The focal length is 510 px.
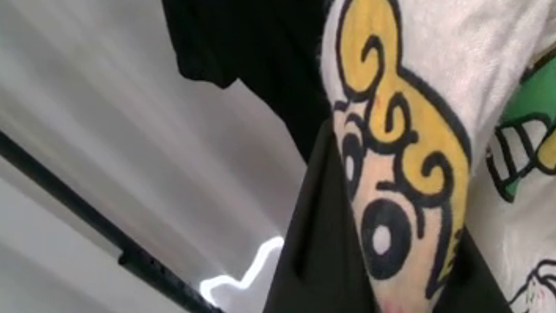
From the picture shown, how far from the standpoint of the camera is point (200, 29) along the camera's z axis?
2.438ft

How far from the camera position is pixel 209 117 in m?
1.507

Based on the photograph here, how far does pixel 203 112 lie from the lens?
1.489m

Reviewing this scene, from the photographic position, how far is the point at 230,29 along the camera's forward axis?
2.388 feet

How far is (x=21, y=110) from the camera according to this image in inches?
46.48

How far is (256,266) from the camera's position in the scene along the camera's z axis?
152.1 centimetres

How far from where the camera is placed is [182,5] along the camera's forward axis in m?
0.721

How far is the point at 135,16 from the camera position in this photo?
1.204m
